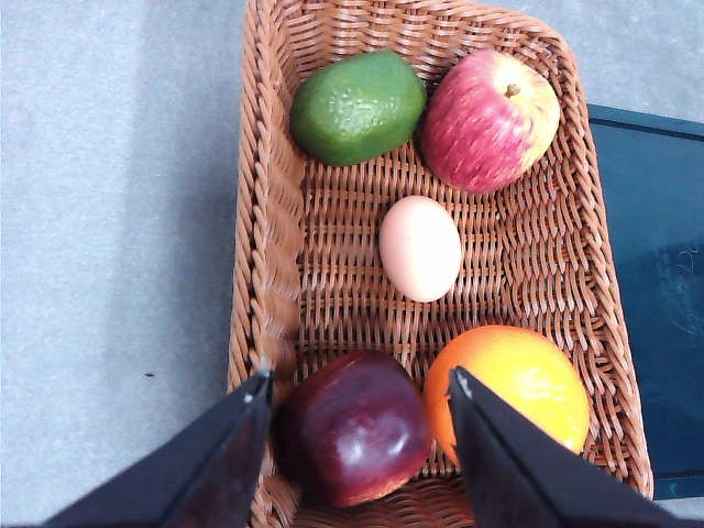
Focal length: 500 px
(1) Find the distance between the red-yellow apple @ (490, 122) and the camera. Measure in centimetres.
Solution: 26 cm or so.
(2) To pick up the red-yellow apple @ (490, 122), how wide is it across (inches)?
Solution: Something like 3 in.
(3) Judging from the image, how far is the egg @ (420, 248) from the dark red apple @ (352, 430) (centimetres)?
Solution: Straight line: 10 cm.
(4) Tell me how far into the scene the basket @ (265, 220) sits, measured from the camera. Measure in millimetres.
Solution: 222 mm, roughly.
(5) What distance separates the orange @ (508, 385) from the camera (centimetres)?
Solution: 23 cm or so.
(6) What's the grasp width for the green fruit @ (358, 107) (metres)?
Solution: Around 0.05 m across.
